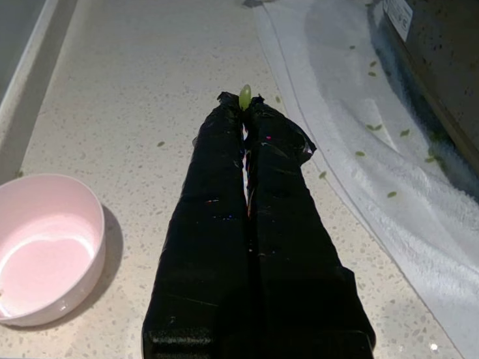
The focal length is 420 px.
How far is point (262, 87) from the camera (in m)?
0.449
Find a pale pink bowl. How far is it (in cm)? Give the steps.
Pixel: (25, 248)
Opposite edges: (23, 177), (23, 326)
Apparent size = 326 − 177 = 149 px
True size ≈ 11.8 cm
Depth = focal length × true size / apparent size = 420 × 11.8 / 149 = 33.3 cm
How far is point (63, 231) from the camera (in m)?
0.355
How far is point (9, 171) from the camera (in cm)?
39.1
